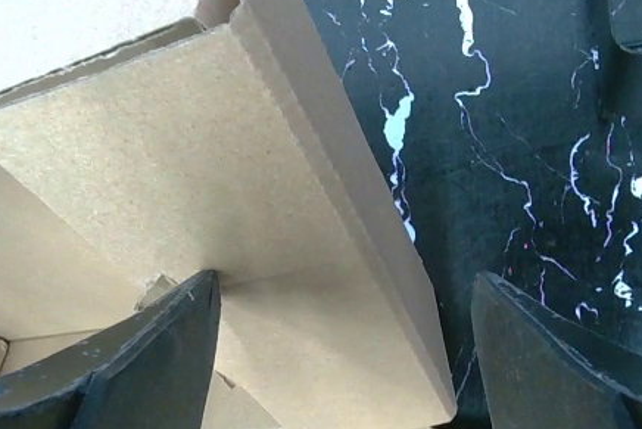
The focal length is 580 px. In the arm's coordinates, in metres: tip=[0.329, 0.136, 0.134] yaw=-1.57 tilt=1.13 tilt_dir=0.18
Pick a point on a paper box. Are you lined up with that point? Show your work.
Paper box: pixel (127, 120)
Where the gripper would land if lowered vertically: (347, 287)
Error right in the image: about -0.025 m
Error up in the image: about 0.029 m
Image right, in the arm's axes = (cos(yaw), sin(yaw)) = (cos(-1.57), sin(-1.57)) = (0.001, -1.000)
Image up, in the arm's axes = (-sin(yaw), cos(yaw)) = (1.000, 0.001)
Move = error right * image right + error up * image up = -0.025 * (0.001, -1.000) + 0.029 * (1.000, 0.001) = (0.029, 0.025) m
New position = tip + move = (0.329, 0.136) + (0.029, 0.025) = (0.358, 0.161) m
Distance to move = sqrt(0.029^2 + 0.025^2) = 0.038 m
Lined up (within 0.02 m)? 0.038 >= 0.02, so no
